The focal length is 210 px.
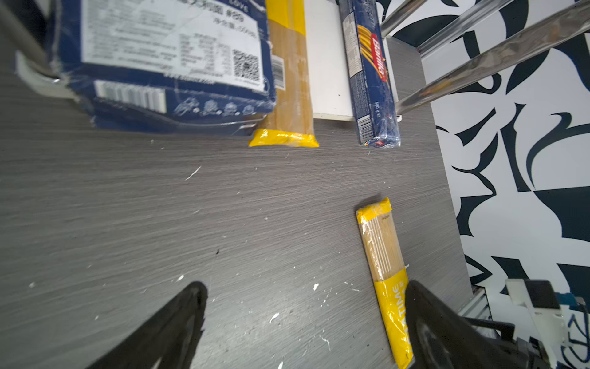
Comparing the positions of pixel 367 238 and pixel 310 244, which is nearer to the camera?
pixel 310 244

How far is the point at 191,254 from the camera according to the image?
0.249 m

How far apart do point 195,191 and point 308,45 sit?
26.3 centimetres

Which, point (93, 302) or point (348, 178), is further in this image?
point (348, 178)

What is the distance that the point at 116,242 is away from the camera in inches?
8.50

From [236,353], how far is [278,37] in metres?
0.365

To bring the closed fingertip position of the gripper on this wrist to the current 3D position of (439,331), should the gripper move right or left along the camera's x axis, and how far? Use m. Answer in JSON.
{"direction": "right", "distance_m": 0.045}

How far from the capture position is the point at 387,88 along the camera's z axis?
345 millimetres

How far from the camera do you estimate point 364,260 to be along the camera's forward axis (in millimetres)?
394

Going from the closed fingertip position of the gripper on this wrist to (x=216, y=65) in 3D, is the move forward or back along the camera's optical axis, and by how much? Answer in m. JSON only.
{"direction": "forward", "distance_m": 0.066}

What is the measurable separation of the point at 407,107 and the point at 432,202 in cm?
29.8

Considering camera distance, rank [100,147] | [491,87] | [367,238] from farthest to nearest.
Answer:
[491,87] > [367,238] > [100,147]

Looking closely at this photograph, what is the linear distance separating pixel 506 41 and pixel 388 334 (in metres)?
0.466

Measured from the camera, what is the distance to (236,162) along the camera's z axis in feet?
0.979

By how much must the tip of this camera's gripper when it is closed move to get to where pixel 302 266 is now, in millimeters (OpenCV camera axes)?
(3, 80, 229)

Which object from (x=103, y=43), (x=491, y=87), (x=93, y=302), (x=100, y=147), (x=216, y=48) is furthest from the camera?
(x=491, y=87)

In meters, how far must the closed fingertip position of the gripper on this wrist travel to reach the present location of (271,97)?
0.152

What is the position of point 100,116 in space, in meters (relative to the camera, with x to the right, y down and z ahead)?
(-0.154, -0.044, 0.157)

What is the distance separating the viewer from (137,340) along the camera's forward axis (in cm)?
6.6

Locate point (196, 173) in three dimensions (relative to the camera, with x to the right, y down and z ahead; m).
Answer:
(-0.135, -0.005, 0.268)

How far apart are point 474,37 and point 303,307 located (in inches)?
32.26

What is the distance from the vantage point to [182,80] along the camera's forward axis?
5.86 inches

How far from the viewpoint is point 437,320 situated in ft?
0.225

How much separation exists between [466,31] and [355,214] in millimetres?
657

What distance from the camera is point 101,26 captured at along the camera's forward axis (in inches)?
5.13

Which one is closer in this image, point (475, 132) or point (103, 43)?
point (103, 43)

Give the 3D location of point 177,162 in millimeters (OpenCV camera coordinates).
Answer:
(-155, -18, 258)
